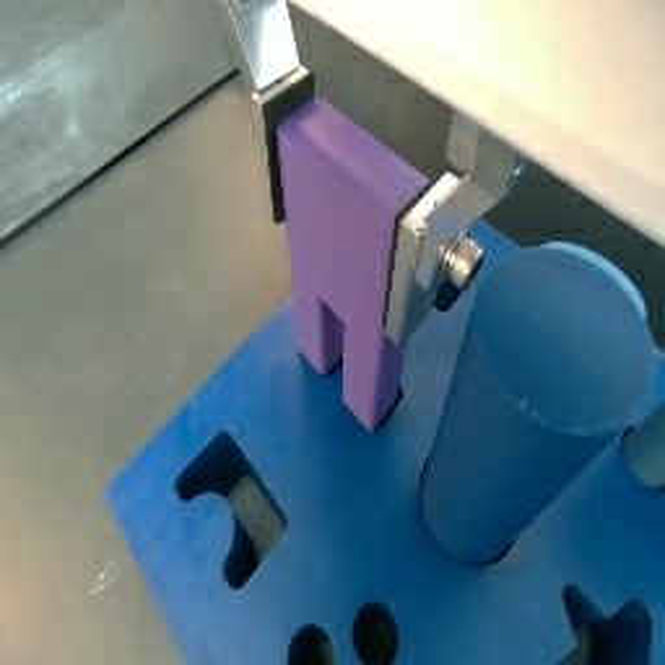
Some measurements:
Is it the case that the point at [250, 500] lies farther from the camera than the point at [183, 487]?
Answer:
Yes.
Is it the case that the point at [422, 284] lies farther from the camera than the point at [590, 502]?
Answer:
No.
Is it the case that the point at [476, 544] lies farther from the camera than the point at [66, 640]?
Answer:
No.
